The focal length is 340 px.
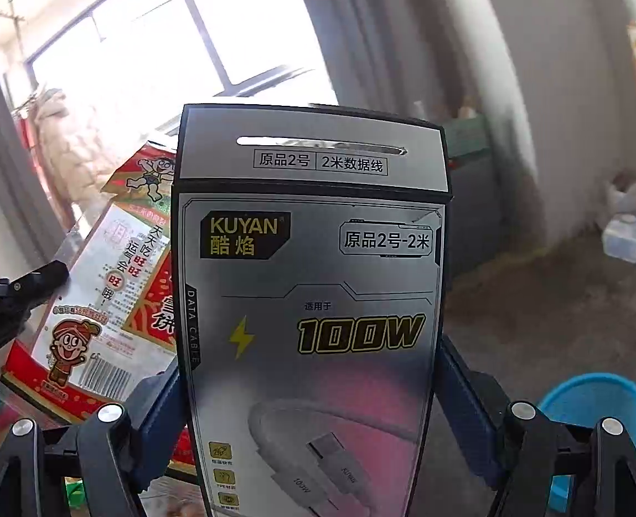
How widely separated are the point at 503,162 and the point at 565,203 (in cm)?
30.1

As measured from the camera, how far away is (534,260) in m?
1.077

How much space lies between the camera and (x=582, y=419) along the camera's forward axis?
0.450m

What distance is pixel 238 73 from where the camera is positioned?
2111 mm

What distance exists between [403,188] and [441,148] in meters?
0.020

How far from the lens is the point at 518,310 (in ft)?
3.052

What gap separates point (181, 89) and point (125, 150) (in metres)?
0.625

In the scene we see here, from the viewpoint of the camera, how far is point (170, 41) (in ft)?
6.367

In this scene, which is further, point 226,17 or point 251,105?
point 226,17

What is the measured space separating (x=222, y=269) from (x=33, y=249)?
5.482ft

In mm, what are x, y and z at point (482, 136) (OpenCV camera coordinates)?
(584, -432, 1049)

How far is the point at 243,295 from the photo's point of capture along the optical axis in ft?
0.296

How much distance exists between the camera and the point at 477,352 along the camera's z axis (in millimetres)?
879

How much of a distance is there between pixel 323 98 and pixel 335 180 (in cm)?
236.2

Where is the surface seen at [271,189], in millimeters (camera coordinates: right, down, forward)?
(-12, -18, 88)

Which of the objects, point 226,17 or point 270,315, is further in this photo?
point 226,17

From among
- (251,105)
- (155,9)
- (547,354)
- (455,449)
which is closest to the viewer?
(251,105)

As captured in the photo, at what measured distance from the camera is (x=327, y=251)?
9.1 cm

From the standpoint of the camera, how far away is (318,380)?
0.093 m

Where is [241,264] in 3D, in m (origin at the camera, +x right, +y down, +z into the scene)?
(-0.021, 0.002, 0.090)

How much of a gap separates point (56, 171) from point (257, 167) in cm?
216.6

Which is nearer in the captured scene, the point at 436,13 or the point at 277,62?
the point at 436,13

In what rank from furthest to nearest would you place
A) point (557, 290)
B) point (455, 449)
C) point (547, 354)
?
point (557, 290)
point (547, 354)
point (455, 449)
